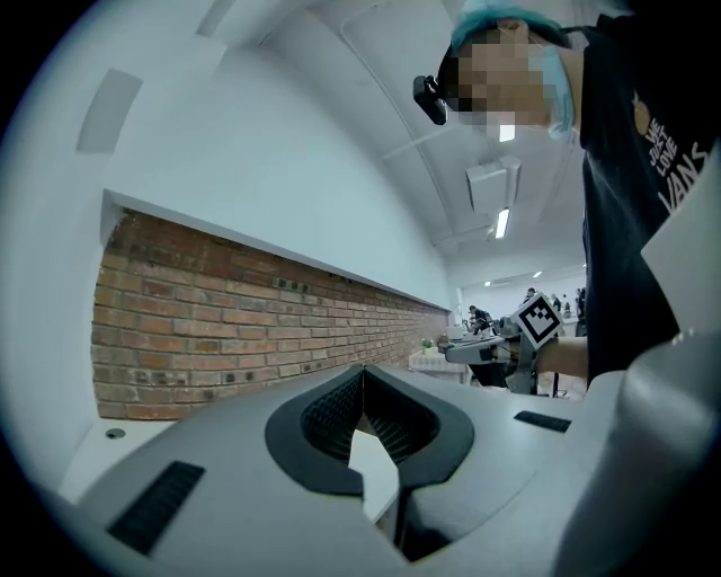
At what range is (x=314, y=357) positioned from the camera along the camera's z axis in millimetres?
848

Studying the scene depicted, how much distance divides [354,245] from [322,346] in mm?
653

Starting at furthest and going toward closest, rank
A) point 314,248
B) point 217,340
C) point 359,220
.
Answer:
point 359,220 > point 314,248 > point 217,340

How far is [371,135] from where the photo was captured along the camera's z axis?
67.13 inches

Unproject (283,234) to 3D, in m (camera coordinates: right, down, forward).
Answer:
(-0.331, -0.207, 0.665)

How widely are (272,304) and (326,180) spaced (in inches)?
31.71

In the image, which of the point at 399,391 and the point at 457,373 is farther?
the point at 457,373

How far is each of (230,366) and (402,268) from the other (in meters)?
1.606

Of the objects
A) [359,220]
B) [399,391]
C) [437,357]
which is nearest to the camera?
[399,391]

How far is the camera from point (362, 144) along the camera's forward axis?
5.127 ft

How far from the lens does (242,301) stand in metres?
0.615

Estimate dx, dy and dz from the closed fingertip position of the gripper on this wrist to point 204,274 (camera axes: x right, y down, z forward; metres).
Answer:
(-0.598, -0.089, 0.394)

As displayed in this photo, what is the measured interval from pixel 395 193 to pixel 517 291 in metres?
4.797

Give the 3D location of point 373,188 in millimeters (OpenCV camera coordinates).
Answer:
(112, -934, 1539)

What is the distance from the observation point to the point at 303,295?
874mm

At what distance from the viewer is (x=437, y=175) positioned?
2373 mm

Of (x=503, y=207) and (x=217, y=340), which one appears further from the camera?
(x=503, y=207)

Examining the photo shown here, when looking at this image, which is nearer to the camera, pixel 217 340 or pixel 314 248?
pixel 217 340

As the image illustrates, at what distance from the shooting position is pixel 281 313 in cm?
74.7

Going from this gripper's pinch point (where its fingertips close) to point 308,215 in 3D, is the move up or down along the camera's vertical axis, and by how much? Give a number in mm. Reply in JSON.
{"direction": "up", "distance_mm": 395}

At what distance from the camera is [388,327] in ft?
5.109

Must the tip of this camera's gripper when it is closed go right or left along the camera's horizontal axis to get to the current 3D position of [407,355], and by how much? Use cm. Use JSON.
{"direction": "right", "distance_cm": 50.4}

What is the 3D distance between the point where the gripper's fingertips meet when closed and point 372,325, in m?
1.276

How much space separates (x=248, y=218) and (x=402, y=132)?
2.152 metres

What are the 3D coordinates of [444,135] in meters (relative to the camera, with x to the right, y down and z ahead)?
(1.093, -1.969, 1.699)

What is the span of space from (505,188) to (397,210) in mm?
1786

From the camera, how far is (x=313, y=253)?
0.791 meters
